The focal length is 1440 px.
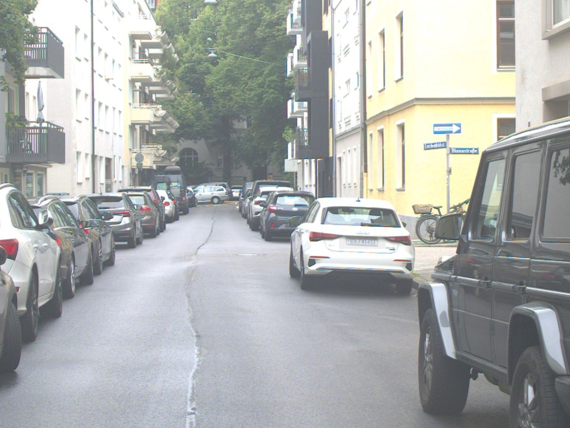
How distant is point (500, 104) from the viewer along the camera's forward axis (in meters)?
40.5

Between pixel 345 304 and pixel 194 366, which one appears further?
pixel 345 304

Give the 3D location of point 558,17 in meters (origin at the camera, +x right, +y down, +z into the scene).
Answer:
(4.48, -3.19, 23.65)

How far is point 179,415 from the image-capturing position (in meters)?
9.87

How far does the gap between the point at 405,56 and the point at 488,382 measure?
36.2 m

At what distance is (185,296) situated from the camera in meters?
20.2

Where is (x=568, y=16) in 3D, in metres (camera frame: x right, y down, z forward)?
(4.63, -3.19, 23.63)

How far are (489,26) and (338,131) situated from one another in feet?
97.4

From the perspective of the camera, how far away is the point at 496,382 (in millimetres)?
9720

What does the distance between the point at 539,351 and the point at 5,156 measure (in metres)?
34.4

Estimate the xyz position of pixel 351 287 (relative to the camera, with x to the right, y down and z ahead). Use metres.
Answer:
(1.07, 1.18, 23.28)

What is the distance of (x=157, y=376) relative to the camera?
11872mm

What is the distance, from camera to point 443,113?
133 feet

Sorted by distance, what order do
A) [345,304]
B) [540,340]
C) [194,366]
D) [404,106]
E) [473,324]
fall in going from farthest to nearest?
[404,106] > [345,304] > [194,366] > [473,324] > [540,340]

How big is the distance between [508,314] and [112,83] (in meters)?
66.9

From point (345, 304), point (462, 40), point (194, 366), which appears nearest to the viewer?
point (194, 366)

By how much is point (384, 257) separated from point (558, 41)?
519 cm

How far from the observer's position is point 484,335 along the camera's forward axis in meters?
9.20

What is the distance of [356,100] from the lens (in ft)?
200

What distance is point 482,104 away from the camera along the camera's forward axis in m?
40.4

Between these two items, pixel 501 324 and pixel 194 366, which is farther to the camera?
pixel 194 366

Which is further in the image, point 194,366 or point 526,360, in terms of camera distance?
point 194,366

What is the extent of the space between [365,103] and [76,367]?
4643 centimetres
